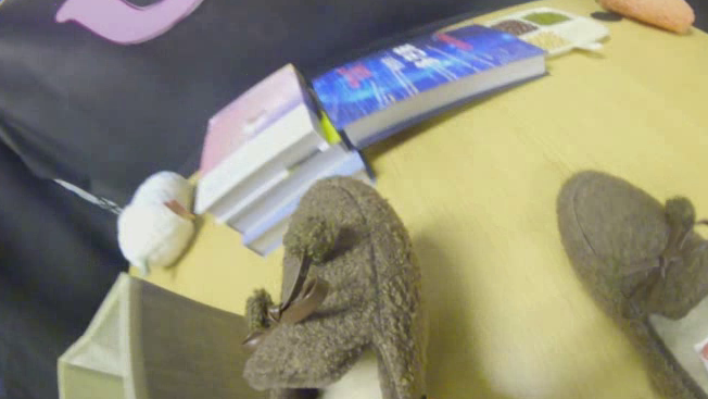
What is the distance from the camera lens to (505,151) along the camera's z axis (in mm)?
332

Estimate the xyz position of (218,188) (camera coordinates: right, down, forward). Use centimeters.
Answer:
(-14.5, -1.9, 36.6)

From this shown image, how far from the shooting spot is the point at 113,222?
78.0 centimetres

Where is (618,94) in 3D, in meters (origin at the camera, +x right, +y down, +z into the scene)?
(0.281, -0.158, 0.307)

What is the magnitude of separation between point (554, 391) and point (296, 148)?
32.6cm

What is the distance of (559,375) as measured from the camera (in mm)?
178

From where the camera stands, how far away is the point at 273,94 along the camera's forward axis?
1.523 feet

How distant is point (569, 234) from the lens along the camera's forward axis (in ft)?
0.675

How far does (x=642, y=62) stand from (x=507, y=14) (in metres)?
0.299

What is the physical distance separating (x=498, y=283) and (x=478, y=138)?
19.0 centimetres

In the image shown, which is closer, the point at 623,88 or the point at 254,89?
the point at 623,88

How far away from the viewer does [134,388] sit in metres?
0.141

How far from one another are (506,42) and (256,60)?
1.631ft

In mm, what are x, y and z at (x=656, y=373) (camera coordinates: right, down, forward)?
(178, 109, 128)

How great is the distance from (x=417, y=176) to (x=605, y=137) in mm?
200

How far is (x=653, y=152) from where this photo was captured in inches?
9.55

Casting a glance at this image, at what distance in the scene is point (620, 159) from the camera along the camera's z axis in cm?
25.8

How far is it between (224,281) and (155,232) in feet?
0.504

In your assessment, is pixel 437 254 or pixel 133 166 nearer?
pixel 437 254

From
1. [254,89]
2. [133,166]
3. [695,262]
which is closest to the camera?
[695,262]

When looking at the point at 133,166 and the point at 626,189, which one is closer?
the point at 626,189

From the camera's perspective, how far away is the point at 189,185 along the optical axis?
0.634 m

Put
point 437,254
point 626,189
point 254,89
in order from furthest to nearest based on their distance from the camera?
point 254,89 → point 437,254 → point 626,189
